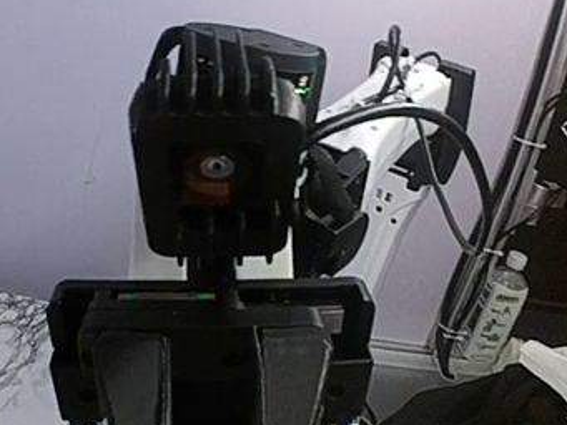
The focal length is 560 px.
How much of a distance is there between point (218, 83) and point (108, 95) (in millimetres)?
625

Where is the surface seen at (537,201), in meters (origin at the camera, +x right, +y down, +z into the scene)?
(0.365, -0.011, 0.752)

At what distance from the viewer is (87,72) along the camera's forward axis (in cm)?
66.8

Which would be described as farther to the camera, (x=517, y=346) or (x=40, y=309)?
(x=517, y=346)

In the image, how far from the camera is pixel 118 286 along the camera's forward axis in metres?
0.166

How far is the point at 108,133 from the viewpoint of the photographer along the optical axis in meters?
0.703

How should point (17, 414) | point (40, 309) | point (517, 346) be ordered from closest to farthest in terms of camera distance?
point (17, 414) → point (40, 309) → point (517, 346)

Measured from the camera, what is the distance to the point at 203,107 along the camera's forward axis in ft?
0.352

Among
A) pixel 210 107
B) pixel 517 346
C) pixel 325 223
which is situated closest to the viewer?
pixel 210 107

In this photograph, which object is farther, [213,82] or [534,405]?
[534,405]

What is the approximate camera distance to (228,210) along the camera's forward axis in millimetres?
129

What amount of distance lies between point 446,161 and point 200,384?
388 mm

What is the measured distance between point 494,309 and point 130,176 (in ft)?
1.901

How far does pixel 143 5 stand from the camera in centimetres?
63.9

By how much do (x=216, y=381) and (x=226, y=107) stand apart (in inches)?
3.27

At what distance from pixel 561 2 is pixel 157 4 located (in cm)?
52.5

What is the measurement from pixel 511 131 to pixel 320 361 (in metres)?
0.675

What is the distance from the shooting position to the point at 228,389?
6.13 inches

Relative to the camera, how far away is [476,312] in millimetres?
837

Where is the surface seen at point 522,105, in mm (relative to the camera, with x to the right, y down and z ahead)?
(331, -141, 716)

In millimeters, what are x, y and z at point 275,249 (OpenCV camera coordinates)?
(-2, 9, 143)

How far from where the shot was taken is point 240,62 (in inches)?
4.40

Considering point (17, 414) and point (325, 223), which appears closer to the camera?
point (325, 223)
